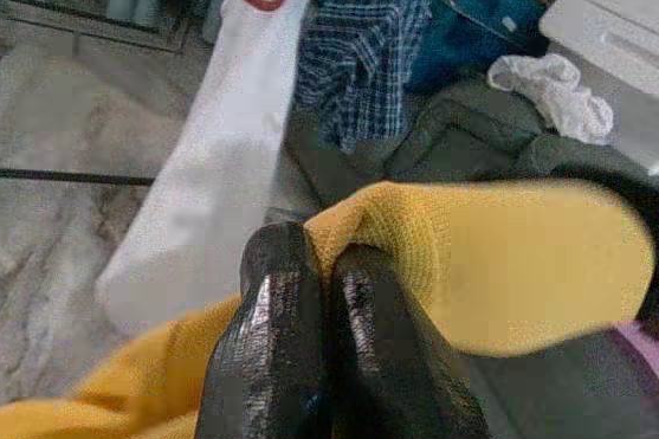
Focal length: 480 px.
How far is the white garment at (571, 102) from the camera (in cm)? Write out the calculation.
True size ~ 21.4 cm
Opposite edges: (506, 56), (611, 130)
Apparent size = sqrt((611 - 506)**2 + (130 - 56)**2) = 128 px
Depth = focal length * true size / apparent size = 480 * 21.4 / 128 = 80.2 cm
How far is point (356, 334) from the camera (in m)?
0.07
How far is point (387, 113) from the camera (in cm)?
53.0
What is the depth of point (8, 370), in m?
0.74
